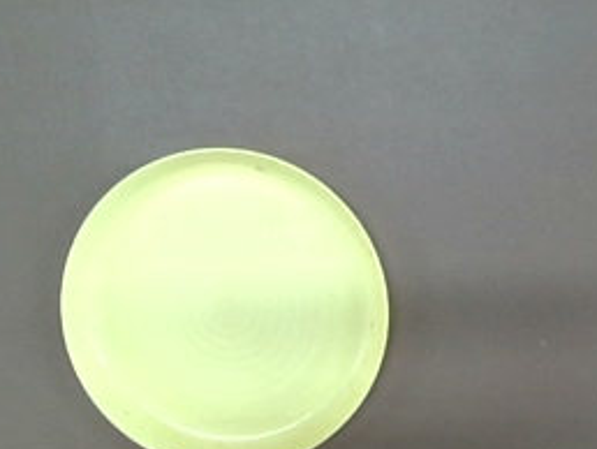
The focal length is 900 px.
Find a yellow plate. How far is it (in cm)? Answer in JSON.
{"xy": [223, 281], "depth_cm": 52.2}
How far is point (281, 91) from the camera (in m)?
0.501
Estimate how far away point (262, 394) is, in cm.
53.5
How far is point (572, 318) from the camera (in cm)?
52.8
